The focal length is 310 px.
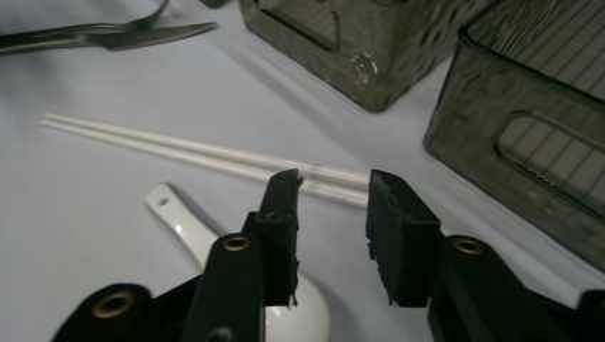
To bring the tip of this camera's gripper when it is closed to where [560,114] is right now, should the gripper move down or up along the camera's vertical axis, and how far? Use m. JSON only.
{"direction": "up", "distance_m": 0.027}

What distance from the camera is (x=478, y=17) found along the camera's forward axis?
12.6 centimetres

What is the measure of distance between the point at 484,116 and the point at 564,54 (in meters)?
0.136

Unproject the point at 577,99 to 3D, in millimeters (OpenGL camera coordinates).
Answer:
(93, 24, -104)

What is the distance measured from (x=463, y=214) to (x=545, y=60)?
0.137 m

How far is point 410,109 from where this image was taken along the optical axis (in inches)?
7.95

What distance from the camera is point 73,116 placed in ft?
0.770

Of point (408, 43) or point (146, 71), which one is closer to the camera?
point (408, 43)

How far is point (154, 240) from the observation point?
0.572 ft

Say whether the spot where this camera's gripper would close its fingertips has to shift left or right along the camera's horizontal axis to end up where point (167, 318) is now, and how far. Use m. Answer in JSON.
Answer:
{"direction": "left", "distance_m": 0.036}

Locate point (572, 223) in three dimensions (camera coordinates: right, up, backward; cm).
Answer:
(11.8, -2.3, -13.4)

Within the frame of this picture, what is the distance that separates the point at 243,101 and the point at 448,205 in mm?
149

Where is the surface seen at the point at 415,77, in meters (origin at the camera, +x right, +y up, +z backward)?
(0.075, 0.062, -0.205)

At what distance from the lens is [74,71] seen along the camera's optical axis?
0.262m

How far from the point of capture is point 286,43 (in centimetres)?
22.7

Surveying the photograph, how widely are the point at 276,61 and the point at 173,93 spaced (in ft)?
0.268

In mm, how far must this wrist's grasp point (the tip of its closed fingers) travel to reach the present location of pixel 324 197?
64

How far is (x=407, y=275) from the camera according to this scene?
2.86 inches

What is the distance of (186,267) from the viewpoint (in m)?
0.164

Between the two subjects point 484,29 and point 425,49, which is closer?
point 484,29

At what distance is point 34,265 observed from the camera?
17.5cm

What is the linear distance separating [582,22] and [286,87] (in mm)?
221

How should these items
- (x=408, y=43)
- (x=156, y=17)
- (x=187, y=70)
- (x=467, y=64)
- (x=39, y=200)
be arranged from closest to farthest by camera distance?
(x=467, y=64) < (x=408, y=43) < (x=39, y=200) < (x=187, y=70) < (x=156, y=17)

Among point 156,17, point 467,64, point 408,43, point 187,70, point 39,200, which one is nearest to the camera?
point 467,64

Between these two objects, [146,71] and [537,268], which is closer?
[537,268]

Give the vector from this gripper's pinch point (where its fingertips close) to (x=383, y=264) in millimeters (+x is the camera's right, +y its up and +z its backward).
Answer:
(13, -19, 28)

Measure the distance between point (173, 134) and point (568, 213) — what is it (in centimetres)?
22.3
